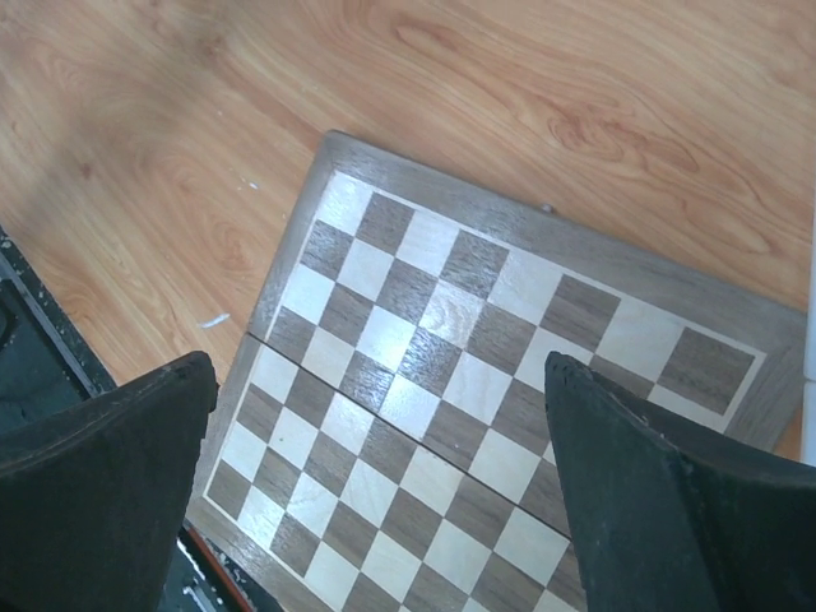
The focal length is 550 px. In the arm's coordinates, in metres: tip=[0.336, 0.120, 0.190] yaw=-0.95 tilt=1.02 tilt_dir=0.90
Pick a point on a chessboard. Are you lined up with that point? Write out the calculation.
Chessboard: at (383, 491)
Where the gripper would land if lowered vertically: (506, 357)
Offset right in the picture ≈ -0.074 m
Offset up in the picture ≈ -0.077 m
Picture right, in the arm's axes = (cos(yaw), sin(yaw)) = (cos(-0.95), sin(-0.95)) = (0.582, -0.813)
Picture up, in the arm's axes = (-sin(yaw), cos(yaw)) = (0.813, 0.582)
Move = offset right × picture right + offset up × picture up = -0.074 × (0.582, -0.813) + (-0.077) × (0.813, 0.582) = (-0.106, 0.015) m
Goal = tip + move = (0.336, 0.120) + (-0.106, 0.015) = (0.230, 0.135) m
Length of the move = √((-0.106)² + 0.015²) = 0.107 m
Lined up (within 0.02 m)? 0.107 ≥ 0.02, so no
